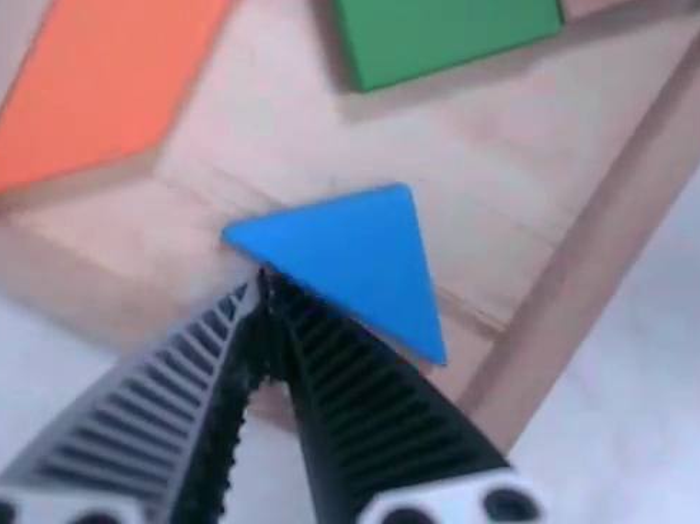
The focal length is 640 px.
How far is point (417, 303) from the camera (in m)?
0.131
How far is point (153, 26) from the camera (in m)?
0.125
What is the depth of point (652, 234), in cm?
12.9
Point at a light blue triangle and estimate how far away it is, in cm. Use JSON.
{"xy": [350, 249], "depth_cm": 13.0}
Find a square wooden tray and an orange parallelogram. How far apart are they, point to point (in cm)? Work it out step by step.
Square wooden tray: at (543, 156), depth ≈ 13.0 cm
Orange parallelogram: at (140, 3), depth ≈ 12.5 cm
Difference in the image plane ≈ 8.5 cm
Depth difference = 13.0 − 12.5 = 0.5 cm
Total distance = √(difference in the image plane² + depth difference²) = √(8.5² + 0.5²) = 8.5 cm
